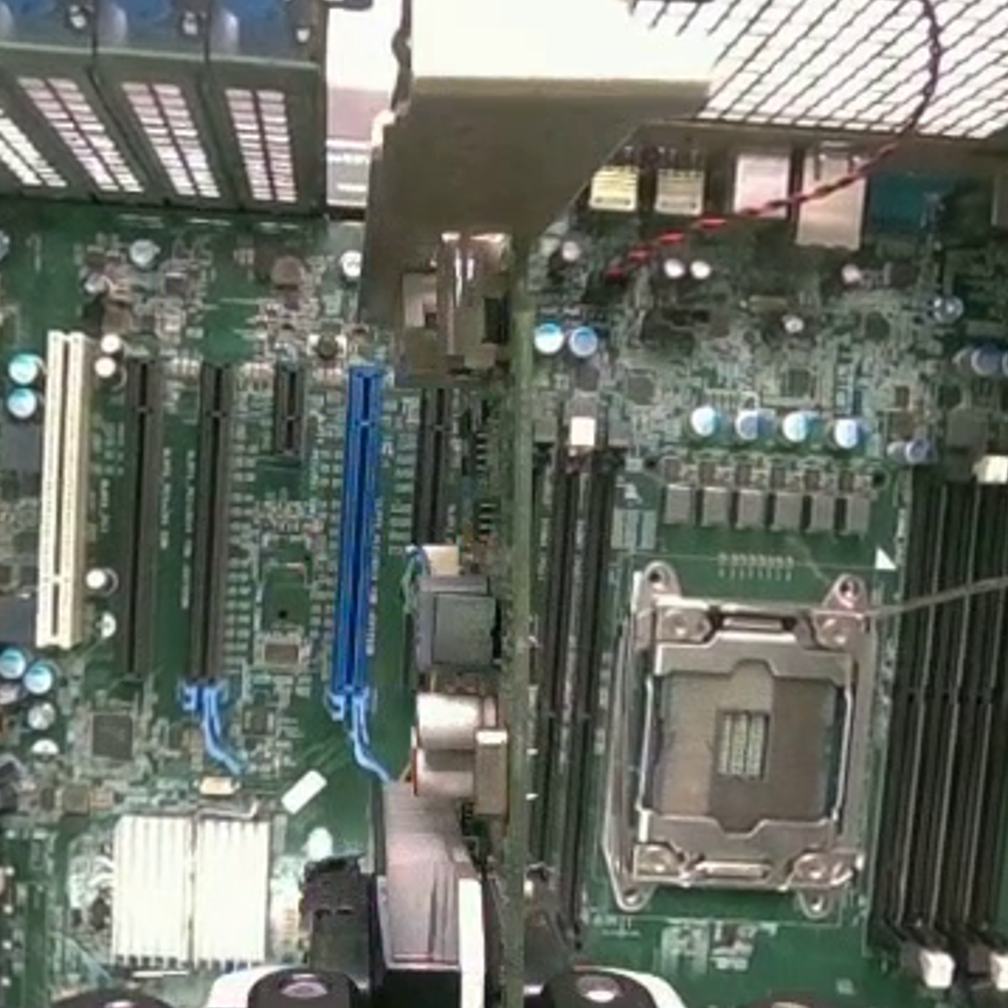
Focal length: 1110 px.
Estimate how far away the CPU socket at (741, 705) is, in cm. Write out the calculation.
Real span ≈ 8.4 cm
Edges: (728, 889), (749, 603)
Apparent span = √((749 − 728)² + (889 − 603)²) = 287 px
Depth = focal length × real span ÷ apparent span = 1110 × 8.4 ÷ 287 = 32.5 cm
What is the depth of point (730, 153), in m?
0.29
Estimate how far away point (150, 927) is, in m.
0.32
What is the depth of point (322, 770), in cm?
32.1
